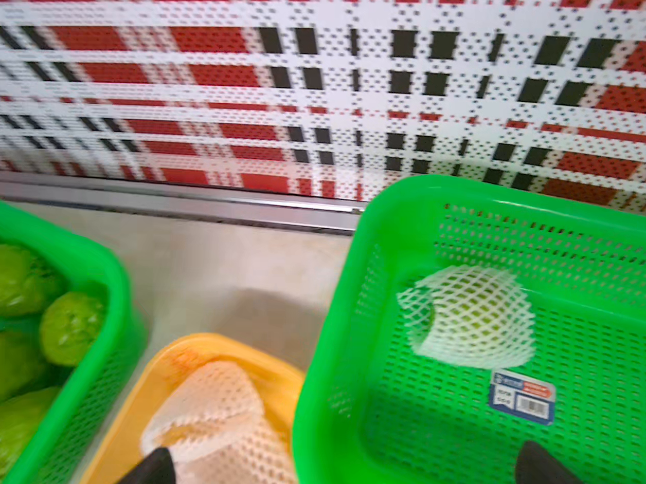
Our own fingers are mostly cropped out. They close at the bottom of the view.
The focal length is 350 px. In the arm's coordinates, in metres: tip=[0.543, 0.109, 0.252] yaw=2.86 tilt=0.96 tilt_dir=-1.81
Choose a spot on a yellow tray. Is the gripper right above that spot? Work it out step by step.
Yellow tray: pixel (277, 380)
Spot straight below the gripper: (353, 474)
Offset right in the image: about -0.062 m
Offset up in the image: about 0.064 m
Image right, in the arm's axes = (cos(yaw), sin(yaw)) = (cos(2.86), sin(2.86)) = (-0.961, 0.278)
Image up, in the arm's axes = (-sin(yaw), cos(yaw)) = (-0.278, -0.961)
Move = offset right * image right + offset up * image up = -0.062 * (-0.961, 0.278) + 0.064 * (-0.278, -0.961) = (0.042, -0.079) m
Goal = tip + move = (0.543, 0.109) + (0.042, -0.079) = (0.585, 0.030) m
Length of the move = sqrt(0.042^2 + (-0.079)^2) = 0.089 m
Lined up (within 0.02 m)? 0.089 >= 0.02, so no
